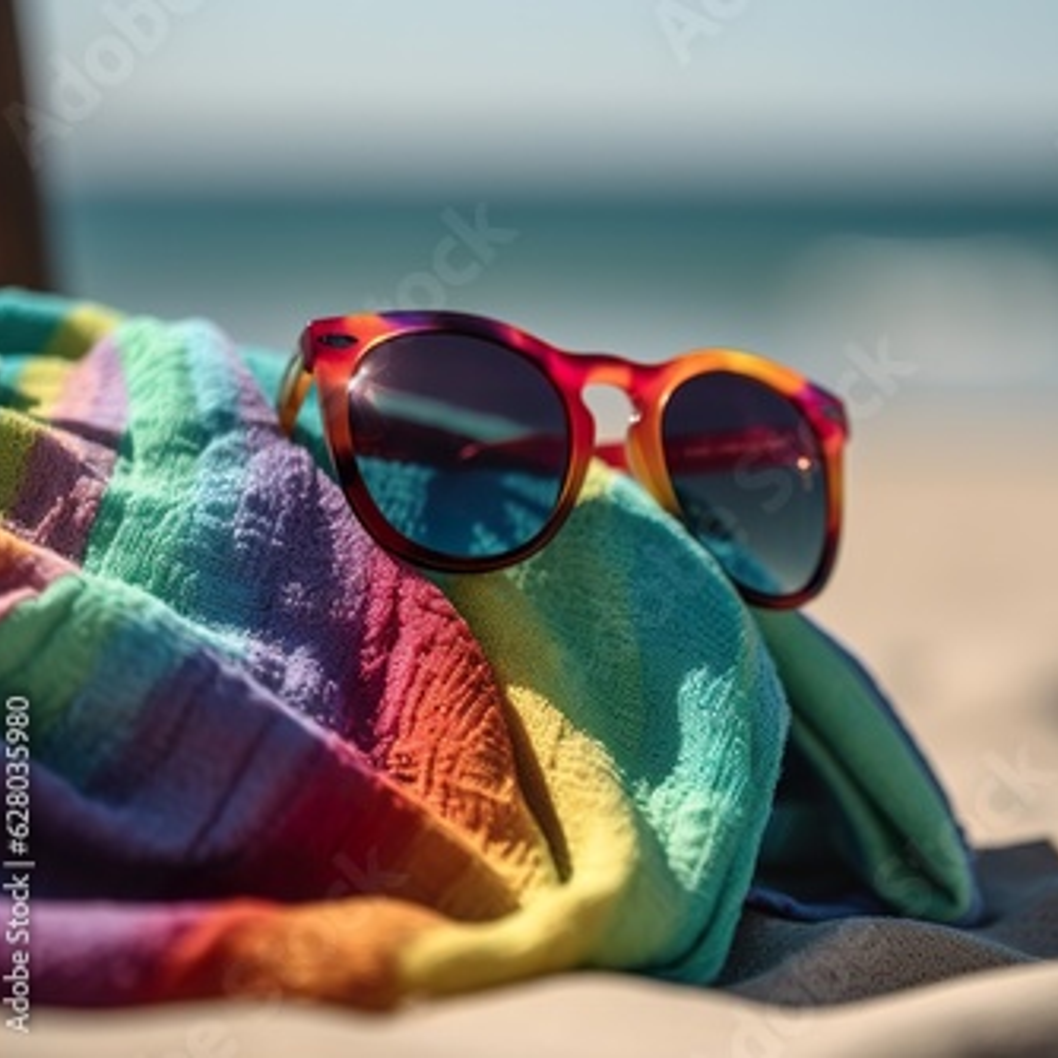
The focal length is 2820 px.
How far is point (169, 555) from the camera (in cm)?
62.2
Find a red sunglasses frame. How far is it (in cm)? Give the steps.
Pixel: (571, 381)
Edge pixels: (280, 388), (837, 464)
Apparent size = sqrt((837 - 280)^2 + (464 - 388)^2) = 562 px
Real size: about 13.4 cm
Distance from the camera = focal length * real size / apparent size = 2820 * 13.4 / 562 = 67.2 cm
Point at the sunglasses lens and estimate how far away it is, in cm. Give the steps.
Pixel: (457, 441)
Edge pixels: (378, 346), (536, 533)
Apparent size = sqrt((536 - 378)^2 + (533 - 346)^2) = 245 px
Real size: about 5.8 cm
Distance from the camera = focal length * real size / apparent size = 2820 * 5.8 / 245 = 66.8 cm
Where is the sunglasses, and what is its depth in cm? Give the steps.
Pixel: (527, 445)
Edge pixels: (280, 400), (837, 489)
Apparent size = sqrt((837 - 280)^2 + (489 - 400)^2) = 564 px
Real size: about 13.5 cm
Distance from the camera = focal length * real size / apparent size = 2820 * 13.5 / 564 = 67.5 cm
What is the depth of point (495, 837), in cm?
59.1
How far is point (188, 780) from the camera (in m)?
0.569
